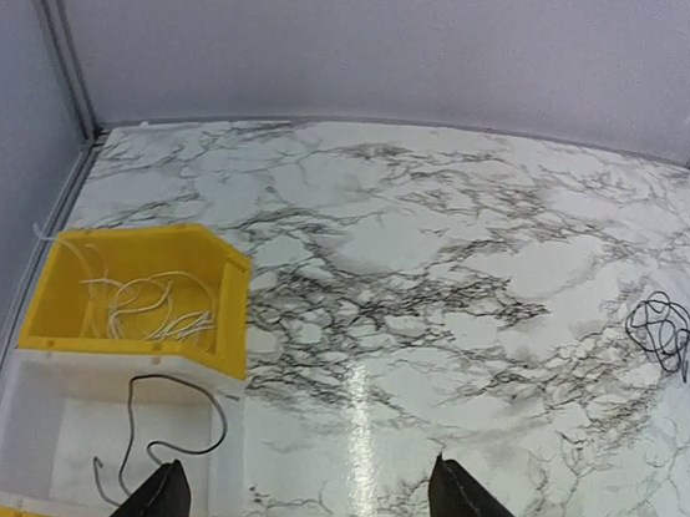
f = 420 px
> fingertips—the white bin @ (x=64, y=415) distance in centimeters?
31.4
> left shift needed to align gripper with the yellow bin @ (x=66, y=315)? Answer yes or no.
yes
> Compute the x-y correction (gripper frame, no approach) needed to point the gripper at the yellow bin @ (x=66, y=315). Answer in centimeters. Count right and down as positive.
[-21.2, 8.8]
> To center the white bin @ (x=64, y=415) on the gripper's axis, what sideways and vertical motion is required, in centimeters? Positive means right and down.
[-21.3, 16.0]
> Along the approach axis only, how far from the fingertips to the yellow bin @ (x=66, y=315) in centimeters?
21.8
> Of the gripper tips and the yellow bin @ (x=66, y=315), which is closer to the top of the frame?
the yellow bin @ (x=66, y=315)
